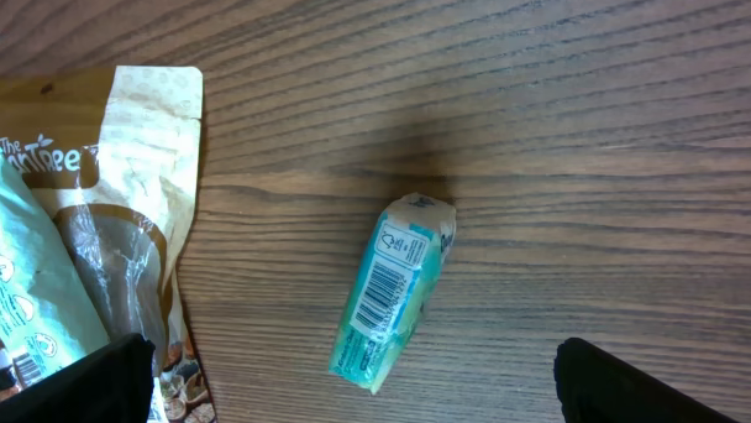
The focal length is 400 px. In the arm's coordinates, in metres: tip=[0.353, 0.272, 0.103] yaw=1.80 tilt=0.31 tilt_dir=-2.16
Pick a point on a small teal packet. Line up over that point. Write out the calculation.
Small teal packet: at (413, 235)
Going straight down, the gripper lands at: (395, 277)
Gap right in the picture ≈ 0.006 m
Gap up in the picture ≈ 0.016 m
Picture right, in the arm's axes = (cos(yaw), sin(yaw)) = (cos(1.80), sin(1.80)) = (-0.227, 0.974)
Picture up, in the arm's axes = (-sin(yaw), cos(yaw)) = (-0.974, -0.227)
Move = gap right · picture right + gap up · picture up = 0.006 · (-0.227, 0.974) + 0.016 · (-0.974, -0.227) = (-0.017, 0.002) m
Goal = tip + move = (0.353, 0.272) + (-0.017, 0.002) = (0.336, 0.274) m
Length of the move = √((-0.017)² + 0.002²) = 0.017 m
Lined up to begin with (within 0.02 m)? 0.017 < 0.02, so yes
